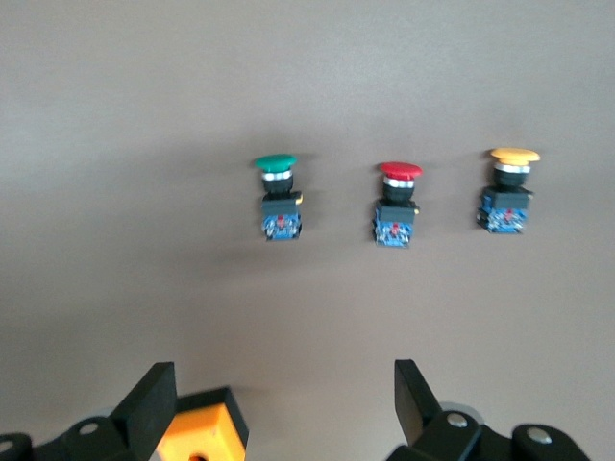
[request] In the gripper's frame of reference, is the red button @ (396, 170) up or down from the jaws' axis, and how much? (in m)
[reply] 0.095 m up
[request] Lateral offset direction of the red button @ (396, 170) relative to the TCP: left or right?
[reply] Right
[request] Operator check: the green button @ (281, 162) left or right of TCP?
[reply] Left
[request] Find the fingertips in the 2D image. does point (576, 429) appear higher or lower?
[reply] Lower
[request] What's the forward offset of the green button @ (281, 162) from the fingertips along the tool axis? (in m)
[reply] 0.182 m
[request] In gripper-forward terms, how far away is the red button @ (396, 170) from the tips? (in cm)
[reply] 18.1 cm
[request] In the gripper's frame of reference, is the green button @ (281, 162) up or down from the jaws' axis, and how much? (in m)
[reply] 0.101 m up
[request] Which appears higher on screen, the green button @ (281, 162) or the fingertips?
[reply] The green button @ (281, 162)
